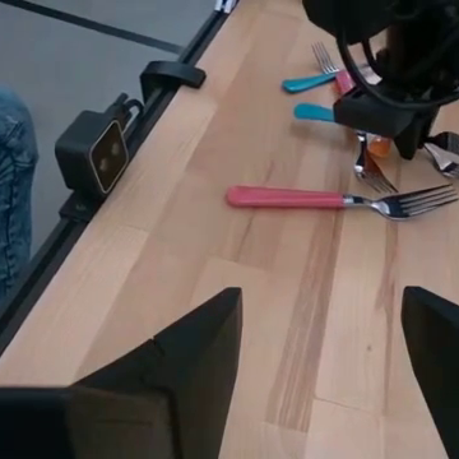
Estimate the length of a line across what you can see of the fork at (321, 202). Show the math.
Real size ~ 20.4 cm
Edges: (228, 203), (453, 202)
Size in the image = sqrt((453 - 228)**2 + (203 - 202)**2) = 225 px
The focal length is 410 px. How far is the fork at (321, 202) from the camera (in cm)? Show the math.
Distance from the camera = focal length * real size / size in the image = 410 * 20.4 / 225 = 37.2 cm
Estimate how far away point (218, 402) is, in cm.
8.2
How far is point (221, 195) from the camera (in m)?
0.339
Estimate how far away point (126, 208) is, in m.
0.316
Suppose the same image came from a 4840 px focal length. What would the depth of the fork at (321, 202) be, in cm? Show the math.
Distance from the camera = focal length * real size / size in the image = 4840 * 20.4 / 225 = 438.8 cm
